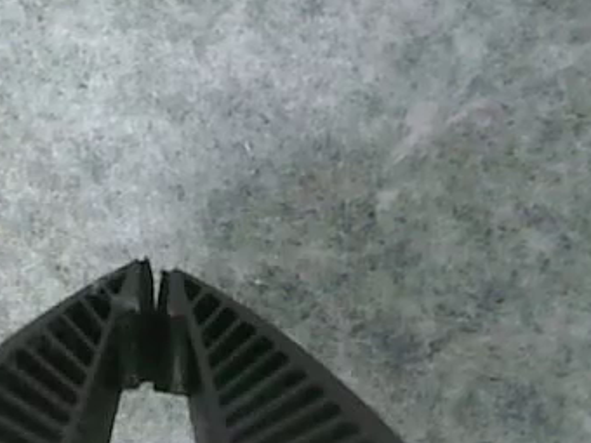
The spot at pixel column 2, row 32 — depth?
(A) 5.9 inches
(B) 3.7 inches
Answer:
(A)
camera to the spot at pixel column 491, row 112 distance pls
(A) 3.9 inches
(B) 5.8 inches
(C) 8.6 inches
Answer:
(B)
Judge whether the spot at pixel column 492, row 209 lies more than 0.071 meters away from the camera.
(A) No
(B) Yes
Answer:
(B)
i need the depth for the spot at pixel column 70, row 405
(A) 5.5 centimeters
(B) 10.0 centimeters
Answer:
(B)
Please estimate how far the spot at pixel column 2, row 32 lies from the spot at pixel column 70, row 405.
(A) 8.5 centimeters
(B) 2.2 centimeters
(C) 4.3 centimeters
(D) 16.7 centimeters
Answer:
(A)
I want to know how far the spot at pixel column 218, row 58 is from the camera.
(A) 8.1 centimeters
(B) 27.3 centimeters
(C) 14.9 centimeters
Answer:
(C)
